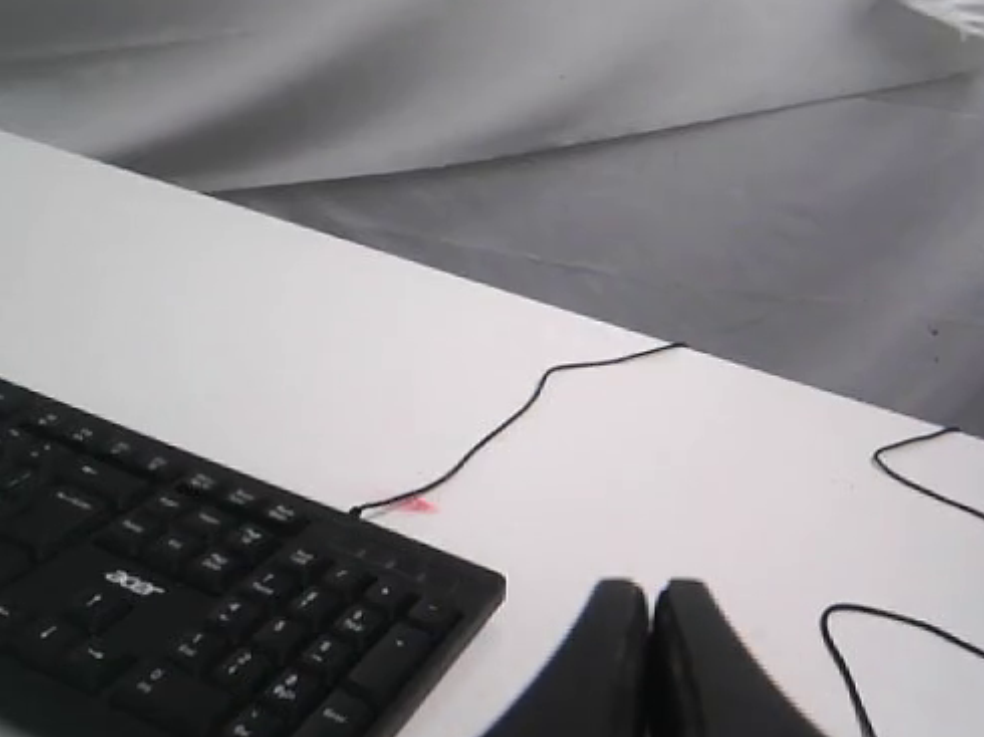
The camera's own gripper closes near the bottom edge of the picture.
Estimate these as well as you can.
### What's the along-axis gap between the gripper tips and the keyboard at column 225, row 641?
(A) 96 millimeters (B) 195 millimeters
B

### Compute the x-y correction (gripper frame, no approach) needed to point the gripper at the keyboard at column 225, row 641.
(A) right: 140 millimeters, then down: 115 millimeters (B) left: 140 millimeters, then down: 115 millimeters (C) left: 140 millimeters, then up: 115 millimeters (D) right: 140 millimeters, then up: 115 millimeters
B

